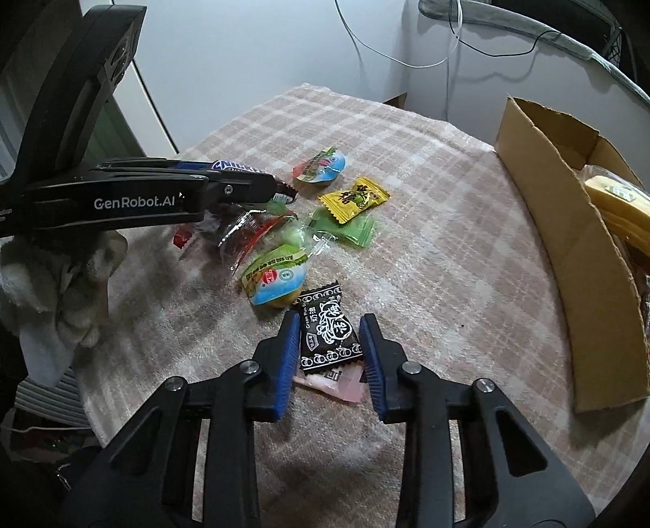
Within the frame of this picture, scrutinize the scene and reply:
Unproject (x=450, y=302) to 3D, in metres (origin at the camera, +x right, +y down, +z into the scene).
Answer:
(0.070, 0.026, 0.128)

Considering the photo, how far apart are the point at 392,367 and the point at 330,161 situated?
154 mm

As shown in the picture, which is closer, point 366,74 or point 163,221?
point 163,221

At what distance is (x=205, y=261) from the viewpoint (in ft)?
0.531

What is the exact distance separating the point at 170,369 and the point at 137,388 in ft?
0.115

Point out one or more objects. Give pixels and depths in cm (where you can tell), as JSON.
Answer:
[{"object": "black-and-white candy", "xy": [327, 337], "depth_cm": 11.7}, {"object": "box", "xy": [569, 228]}, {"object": "jelly cup", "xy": [321, 167], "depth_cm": 18.0}, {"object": "pink wrapper", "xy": [337, 382], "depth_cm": 10.7}]

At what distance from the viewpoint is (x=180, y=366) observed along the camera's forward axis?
0.121 m

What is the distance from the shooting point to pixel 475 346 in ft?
0.365

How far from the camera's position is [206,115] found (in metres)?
0.286

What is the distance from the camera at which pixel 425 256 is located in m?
0.146

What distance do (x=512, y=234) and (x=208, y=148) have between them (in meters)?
0.323

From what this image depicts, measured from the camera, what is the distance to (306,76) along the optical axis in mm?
359

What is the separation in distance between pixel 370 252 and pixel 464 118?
629mm

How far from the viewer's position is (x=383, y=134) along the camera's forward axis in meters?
0.225

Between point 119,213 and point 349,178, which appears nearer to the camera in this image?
point 119,213

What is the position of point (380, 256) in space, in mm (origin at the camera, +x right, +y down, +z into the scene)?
(33, 0, 150)

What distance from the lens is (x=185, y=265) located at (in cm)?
16.3

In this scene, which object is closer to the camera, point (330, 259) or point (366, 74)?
point (330, 259)
